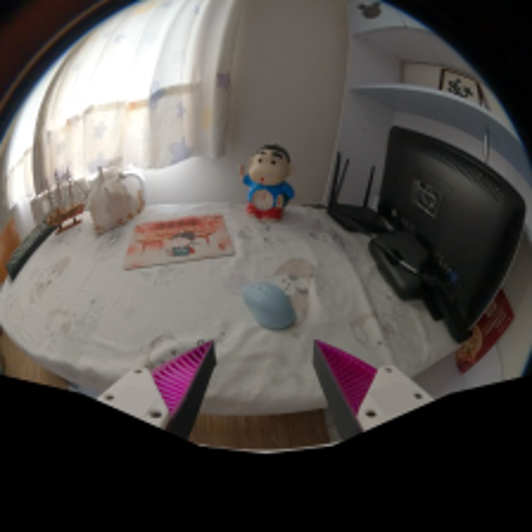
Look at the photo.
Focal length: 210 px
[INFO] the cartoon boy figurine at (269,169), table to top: 20 centimetres
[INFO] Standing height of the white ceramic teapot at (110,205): 14 centimetres
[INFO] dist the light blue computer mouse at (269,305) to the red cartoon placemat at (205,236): 27 centimetres
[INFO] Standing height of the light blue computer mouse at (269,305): 3 centimetres
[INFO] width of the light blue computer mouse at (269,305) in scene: 6 centimetres
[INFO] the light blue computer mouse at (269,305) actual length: 8 centimetres
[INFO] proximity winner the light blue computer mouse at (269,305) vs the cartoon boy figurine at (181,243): the light blue computer mouse
